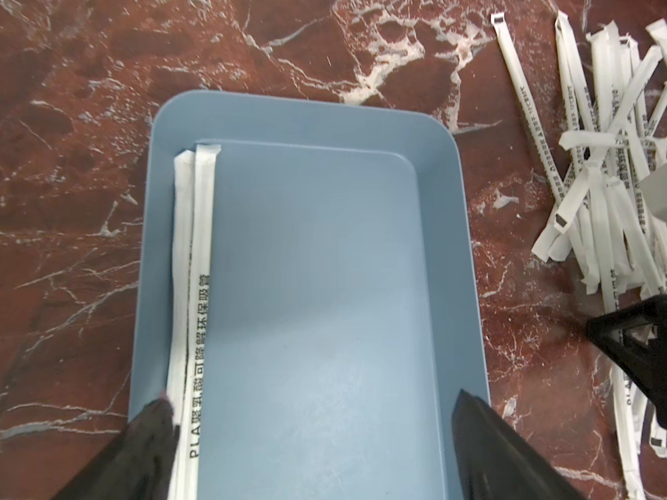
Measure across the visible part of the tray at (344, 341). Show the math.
True size ~ 18.8 cm
Opposite edges: (138, 303), (480, 329)
Apparent size = sqrt((480 - 138)**2 + (329 - 303)**2) = 343 px
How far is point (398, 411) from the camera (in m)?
0.215
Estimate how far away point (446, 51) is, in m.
0.292
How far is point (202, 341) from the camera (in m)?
0.193
